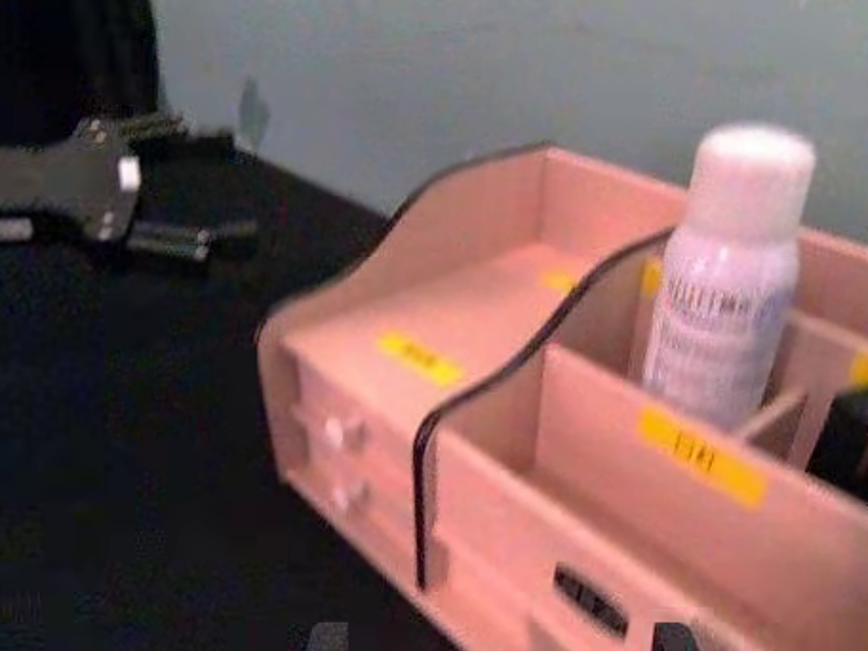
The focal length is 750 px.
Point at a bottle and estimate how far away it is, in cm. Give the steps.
Pixel: (729, 275)
Opposite edges: (687, 414), (773, 126)
Span in the image = sqrt((773 - 687)^2 + (414 - 126)^2) = 301 px
True span: about 9.8 cm
Depth = focal length * true span / span in the image = 750 * 9.8 / 301 = 24.4 cm
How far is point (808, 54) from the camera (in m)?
0.376
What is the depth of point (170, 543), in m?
0.350
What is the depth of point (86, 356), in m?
0.480
